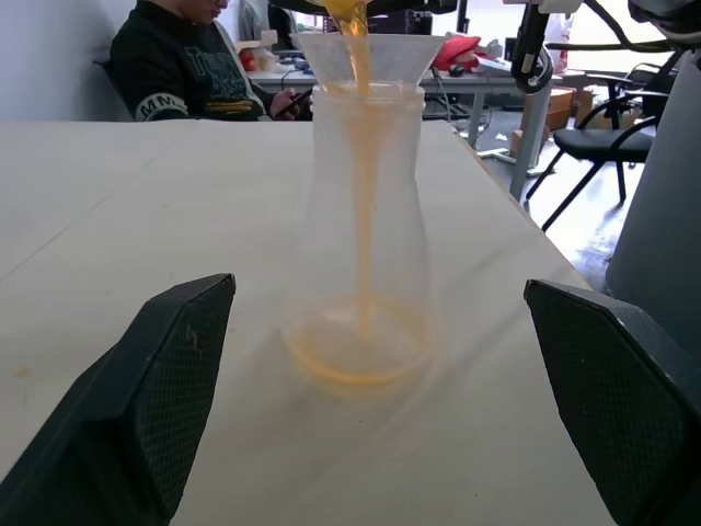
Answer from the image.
Tell me which of the person and the spot at pixel (x=413, y=445) sits nearer to the lens. Format: JSON -> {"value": "spot at pixel (x=413, y=445)"}
Find the depth of the spot at pixel (x=150, y=457). Give it in cm. Format: JSON -> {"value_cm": 6.1}
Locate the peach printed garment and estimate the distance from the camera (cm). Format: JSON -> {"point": null, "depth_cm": null}
